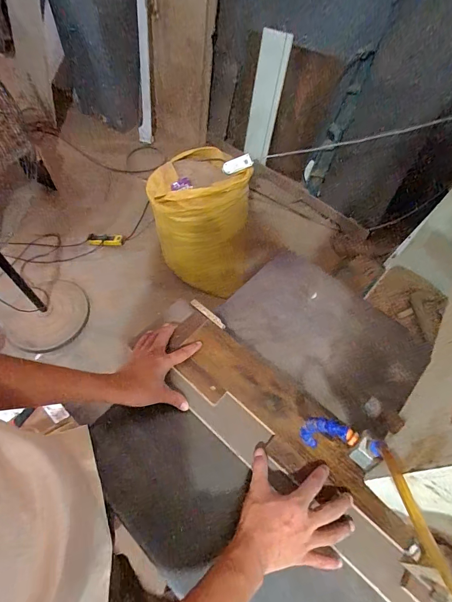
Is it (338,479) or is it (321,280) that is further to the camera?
(321,280)

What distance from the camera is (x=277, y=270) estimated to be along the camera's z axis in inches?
28.34

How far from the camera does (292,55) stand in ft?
5.636

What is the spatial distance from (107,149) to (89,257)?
0.815 metres

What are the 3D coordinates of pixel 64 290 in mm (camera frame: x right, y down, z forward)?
(-832, -52, 1675)

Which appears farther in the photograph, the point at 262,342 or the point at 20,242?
the point at 20,242

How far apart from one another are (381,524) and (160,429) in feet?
1.120

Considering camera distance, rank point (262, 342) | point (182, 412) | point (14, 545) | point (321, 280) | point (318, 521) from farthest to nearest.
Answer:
point (321, 280)
point (262, 342)
point (182, 412)
point (318, 521)
point (14, 545)

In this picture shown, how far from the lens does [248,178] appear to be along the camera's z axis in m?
1.369

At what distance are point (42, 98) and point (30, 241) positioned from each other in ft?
2.774

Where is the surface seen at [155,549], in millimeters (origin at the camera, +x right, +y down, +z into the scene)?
(-100, 351, 472)

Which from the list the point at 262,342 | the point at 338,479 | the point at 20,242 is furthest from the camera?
the point at 20,242

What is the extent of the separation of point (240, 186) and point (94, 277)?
1.044 m

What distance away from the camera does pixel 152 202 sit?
4.396 ft

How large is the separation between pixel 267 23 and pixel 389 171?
36.82 inches

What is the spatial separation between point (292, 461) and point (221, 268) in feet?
3.938

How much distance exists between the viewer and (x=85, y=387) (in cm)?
45.0

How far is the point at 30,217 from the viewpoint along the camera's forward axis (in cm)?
173.1

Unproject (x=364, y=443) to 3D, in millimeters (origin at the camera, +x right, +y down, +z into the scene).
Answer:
(141, 146, 349)

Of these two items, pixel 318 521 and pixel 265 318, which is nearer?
pixel 318 521

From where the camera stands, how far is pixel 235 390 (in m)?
0.559

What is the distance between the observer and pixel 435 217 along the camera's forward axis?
978 mm

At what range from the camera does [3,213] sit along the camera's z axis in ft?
5.563
